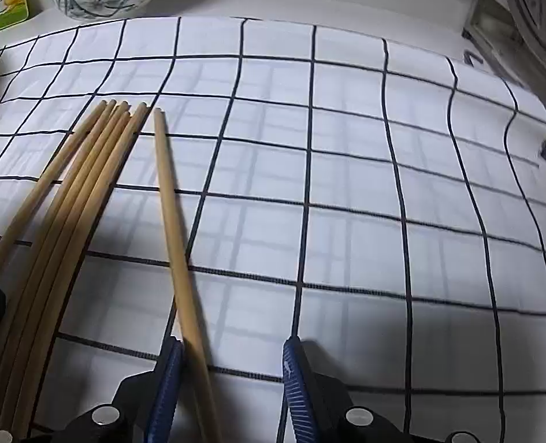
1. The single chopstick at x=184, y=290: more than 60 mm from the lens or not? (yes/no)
Yes.
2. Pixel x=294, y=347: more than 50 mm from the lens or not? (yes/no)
Yes.
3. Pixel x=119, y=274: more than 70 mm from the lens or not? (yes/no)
Yes.
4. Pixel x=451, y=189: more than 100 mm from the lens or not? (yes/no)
Yes.
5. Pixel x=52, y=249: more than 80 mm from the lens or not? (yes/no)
Yes.
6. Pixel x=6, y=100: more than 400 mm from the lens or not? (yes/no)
No.
